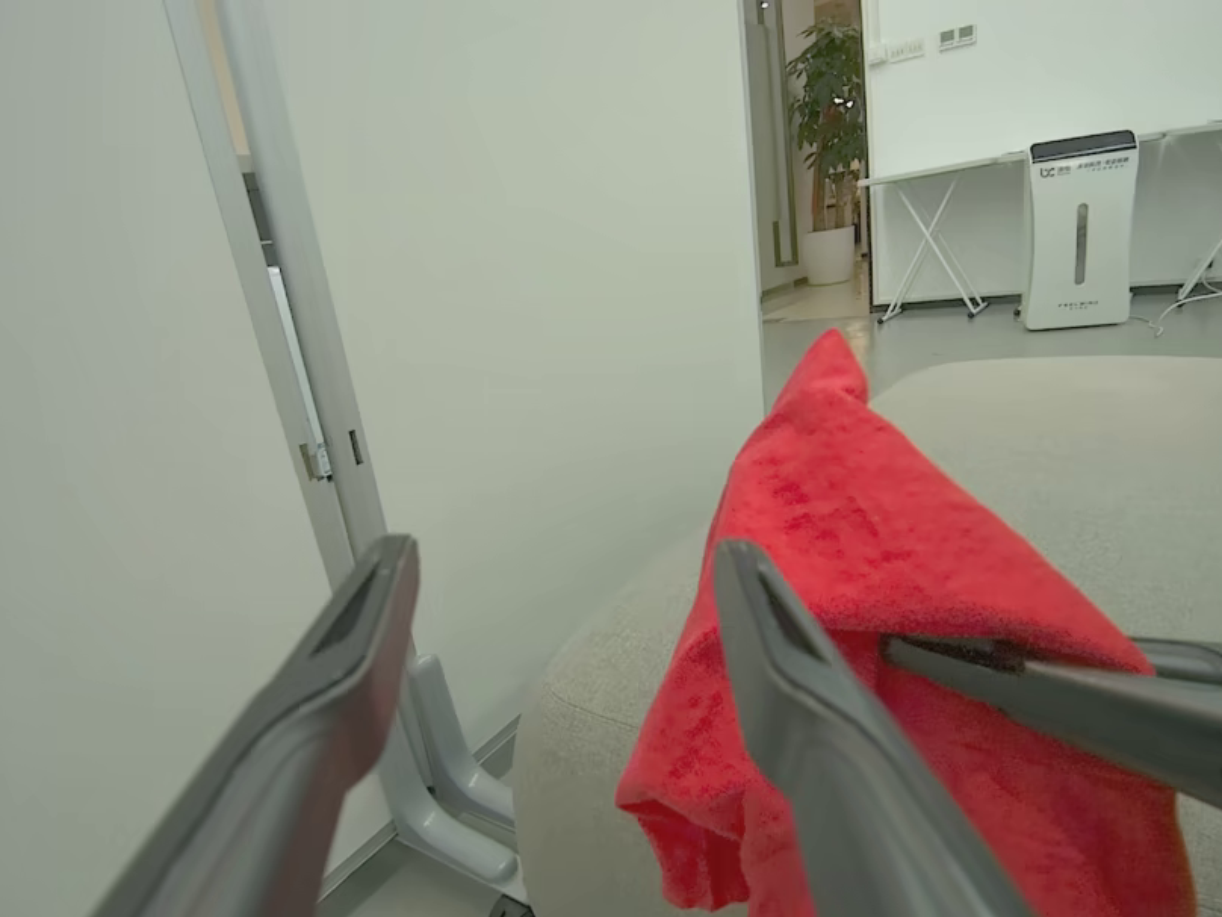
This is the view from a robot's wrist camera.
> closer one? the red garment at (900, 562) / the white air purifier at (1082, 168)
The red garment.
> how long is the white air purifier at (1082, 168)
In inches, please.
Approximately 24.7 inches.
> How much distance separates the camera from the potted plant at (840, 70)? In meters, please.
Approximately 3.825 meters.
